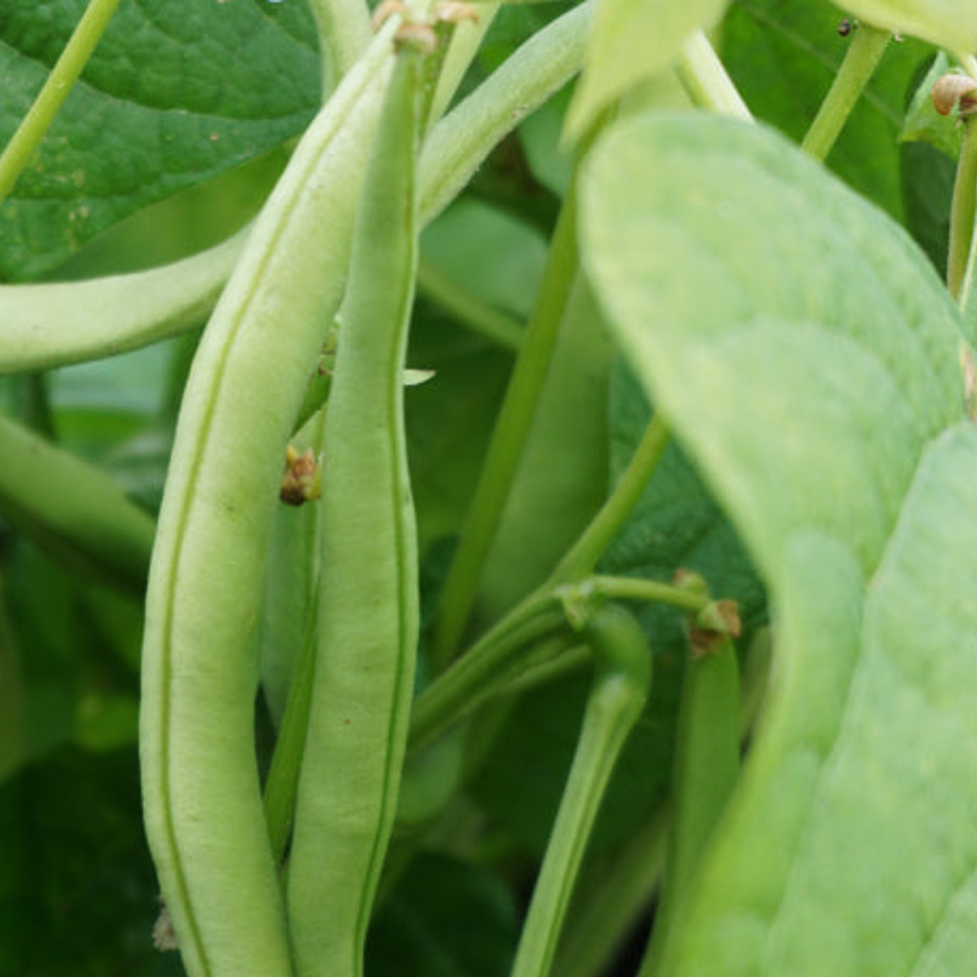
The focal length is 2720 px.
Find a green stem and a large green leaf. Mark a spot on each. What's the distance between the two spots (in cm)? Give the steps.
Green stem: pixel (509, 439), depth ≈ 35.1 cm
Large green leaf: pixel (56, 931), depth ≈ 41.2 cm
Offset in the image plane ≈ 9.4 cm
Depth offset = 41.2 - 35.1 = 6.1 cm
Total distance = √(offset in the image plane² + depth offset²) = √(9.4² + 6.1²) = 11.2 cm
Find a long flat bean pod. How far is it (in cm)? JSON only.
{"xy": [364, 644], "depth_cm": 27.9}
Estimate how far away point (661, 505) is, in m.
0.36
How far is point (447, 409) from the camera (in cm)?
46.9
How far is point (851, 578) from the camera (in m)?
0.24
